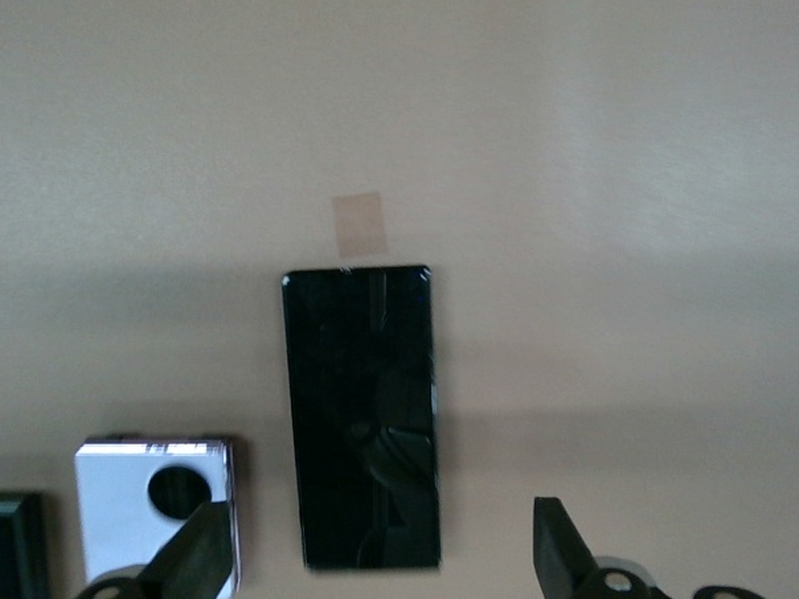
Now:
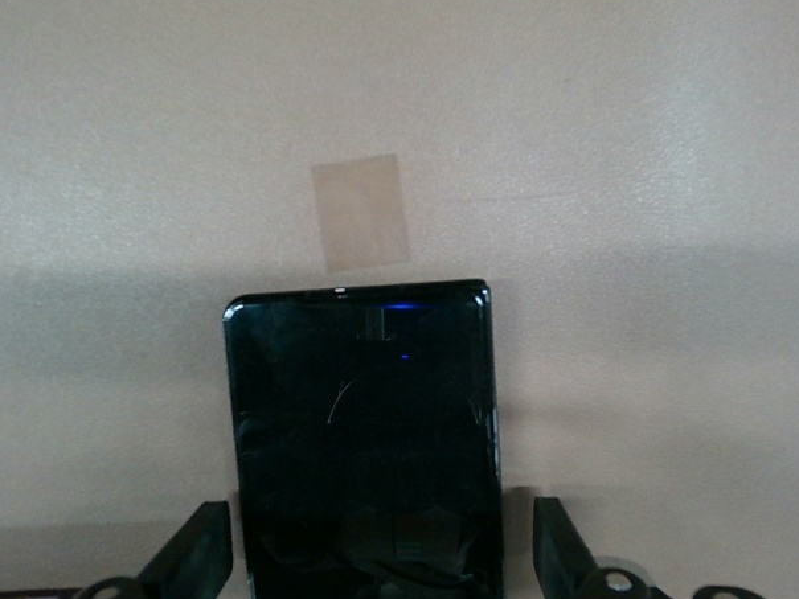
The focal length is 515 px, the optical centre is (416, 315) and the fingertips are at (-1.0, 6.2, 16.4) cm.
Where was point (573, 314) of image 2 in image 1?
[482, 286]
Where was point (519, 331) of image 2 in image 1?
[450, 296]
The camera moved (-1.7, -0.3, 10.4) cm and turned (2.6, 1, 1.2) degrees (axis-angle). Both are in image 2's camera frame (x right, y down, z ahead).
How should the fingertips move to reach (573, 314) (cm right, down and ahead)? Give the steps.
Same point in image 1: (482, 286)
Lens distortion: small
Without the rotation = (482, 286) rotated by (-2.6, -1, -1.2) degrees = (472, 308)
Shift in x = 472 − 573 = -101 px
Pixels from centre = 472 − 416 = 56 px
Depth = (focal length × move right − pixels from centre × move ahead) / shift = (515 × (-1.7) − 56 × 10.4) / (-101) = (-875.5 − 582.4) / (-101) = -1457.9 / (-101) = 14.4 cm
Right of the camera = (x − centre x) × depth / focal length = (573 − 416) × 14.4 / 515 = 4.4 cm
Down from the camera = (y − centre y) × depth / focal length = (314 − 315) × 14.4 / 515 = 0.0 cm
From the fingertips = (right, down, depth) − fingertips = (4.4, 0.0, 14.4) − (-1.0, 6.2, 16.4) = (5.4, -6.2, -2.0) cm
Between the fingers? no
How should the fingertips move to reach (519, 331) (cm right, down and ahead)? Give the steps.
Same point in image 1: (450, 296)
Lens distortion: small
Without the rotation = (450, 296) rotated by (-2.6, -1, -1.2) degrees = (441, 319)
Shift in x = 441 − 519 = -78 px
Pixels from centre = 441 − 416 = 25 px
Depth = (focal length × move right − pixels from centre × move ahead) / shift = (515 × (-1.7) − 25 × 10.4) / (-78) = (-875.5 − 260) / (-78) = -1135.5 / (-78) = 14.6 cm
Right of the camera = (x − centre x) × depth / focal length = (519 − 416) × 14.6 / 515 = 2.9 cm
Down from the camera = (y − centre y) × depth / focal length = (331 − 315) × 14.6 / 515 = 0.5 cm
From the fingertips = (right, down, depth) − fingertips = (2.9, 0.5, 14.6) − (-1.0, 6.2, 16.4) = (3.9, -5.7, -1.8) cm
Between the fingers? no
